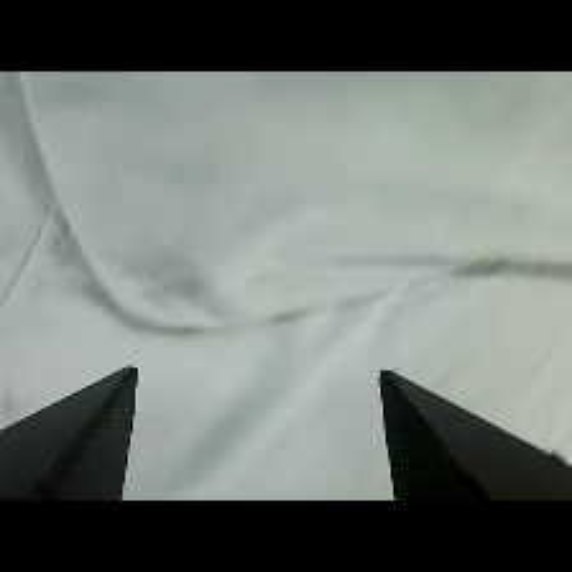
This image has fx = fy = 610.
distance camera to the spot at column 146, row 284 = 216 mm
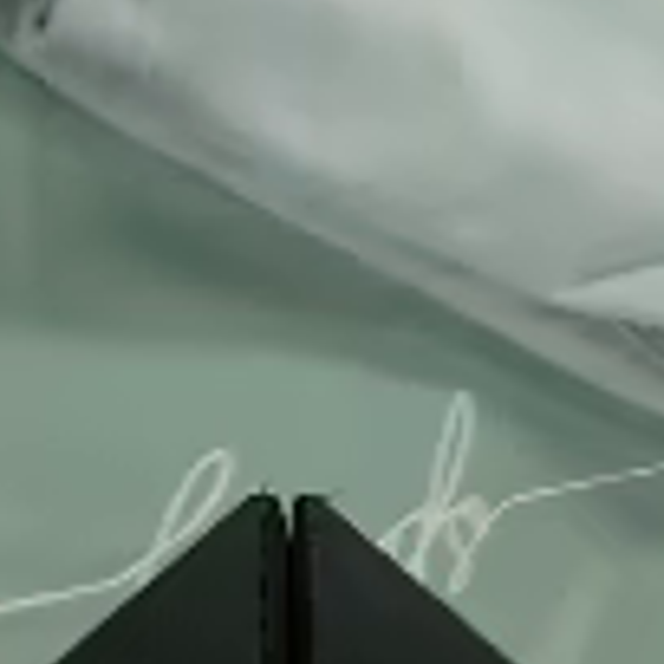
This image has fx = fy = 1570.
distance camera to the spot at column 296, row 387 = 335 mm
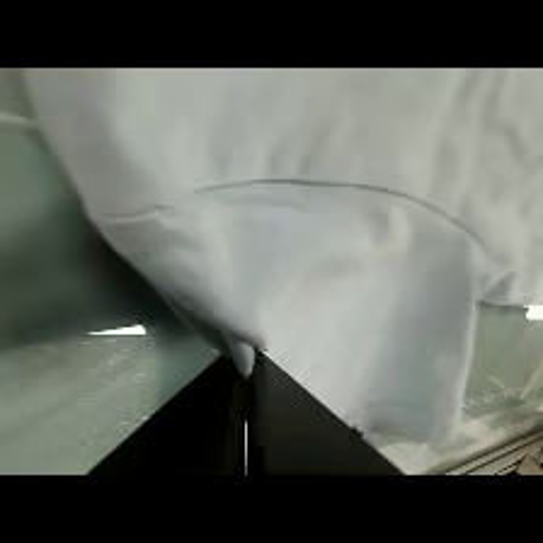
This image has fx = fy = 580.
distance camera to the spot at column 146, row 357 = 168 mm
